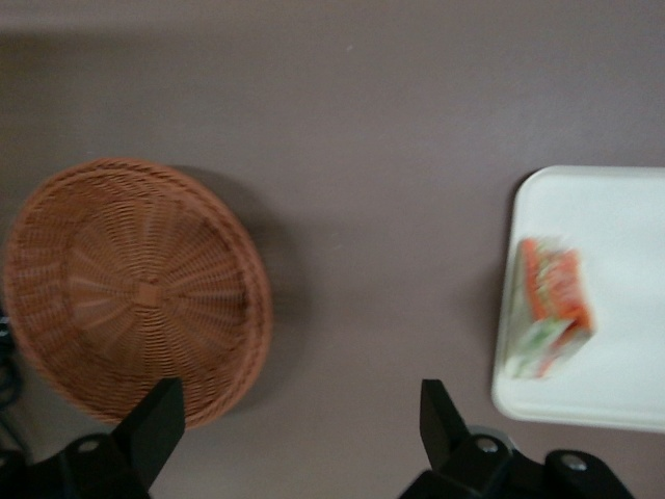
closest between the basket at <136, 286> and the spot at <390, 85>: the spot at <390, 85>
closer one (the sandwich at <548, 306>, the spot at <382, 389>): the sandwich at <548, 306>
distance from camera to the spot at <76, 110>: 431 mm
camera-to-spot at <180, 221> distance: 427 mm
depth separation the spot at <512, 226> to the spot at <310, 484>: 90 mm
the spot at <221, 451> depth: 495 mm
